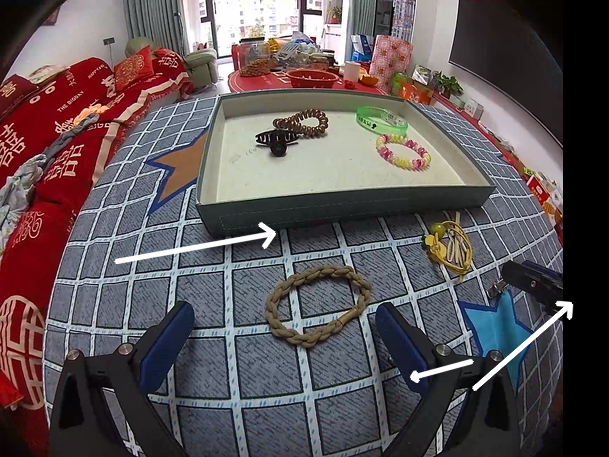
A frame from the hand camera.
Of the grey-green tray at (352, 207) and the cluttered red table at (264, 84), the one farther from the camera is the cluttered red table.
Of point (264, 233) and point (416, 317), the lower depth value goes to point (416, 317).
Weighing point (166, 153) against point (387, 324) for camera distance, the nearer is point (387, 324).
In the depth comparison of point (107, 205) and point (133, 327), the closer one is point (133, 327).
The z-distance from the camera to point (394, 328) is 0.09 m.
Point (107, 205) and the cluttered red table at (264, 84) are 0.80 m apart.
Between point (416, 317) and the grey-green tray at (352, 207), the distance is 0.09 m.
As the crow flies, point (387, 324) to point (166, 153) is 0.27 m.
